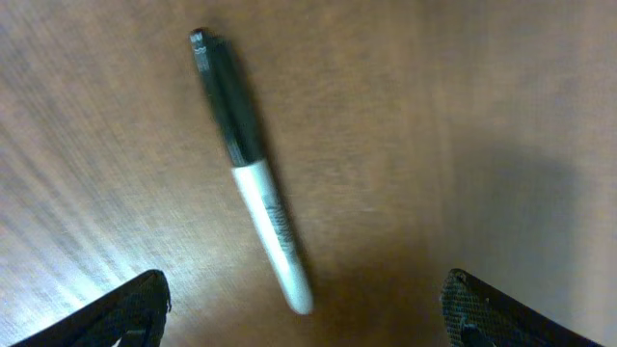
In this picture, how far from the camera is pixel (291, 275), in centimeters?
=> 15.0
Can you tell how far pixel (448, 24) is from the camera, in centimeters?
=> 14.1
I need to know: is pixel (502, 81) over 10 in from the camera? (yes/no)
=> no
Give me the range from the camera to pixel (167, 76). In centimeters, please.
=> 11.9
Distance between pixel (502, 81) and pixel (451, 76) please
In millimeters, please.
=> 31
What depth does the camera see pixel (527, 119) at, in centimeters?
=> 16.9
